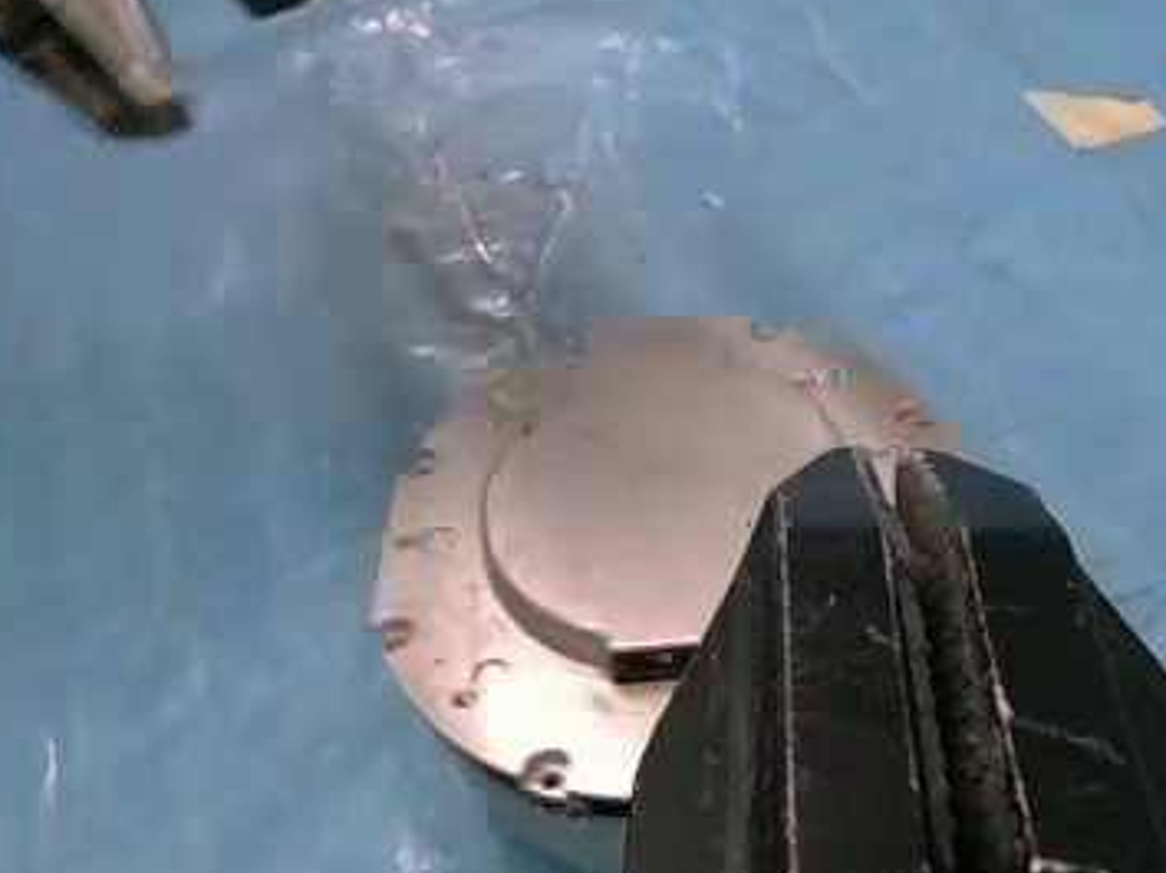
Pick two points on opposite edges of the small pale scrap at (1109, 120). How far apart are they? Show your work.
Physical size ≈ 2.8 cm
Endpoints: (1045, 120), (1164, 120)
Size in pixels = 1164 - 1045 = 119 px
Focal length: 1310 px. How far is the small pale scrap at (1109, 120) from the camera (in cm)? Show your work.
Distance = focal length · physical size / size in pixels = 1310 · 2.8 / 119 = 30.8 cm
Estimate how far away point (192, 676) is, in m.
0.23
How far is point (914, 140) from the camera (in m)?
0.32
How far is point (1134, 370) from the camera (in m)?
0.26
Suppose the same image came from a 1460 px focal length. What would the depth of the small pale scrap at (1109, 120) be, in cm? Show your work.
Distance = focal length · physical size / size in pixels = 1460 · 2.8 / 119 = 34.4 cm
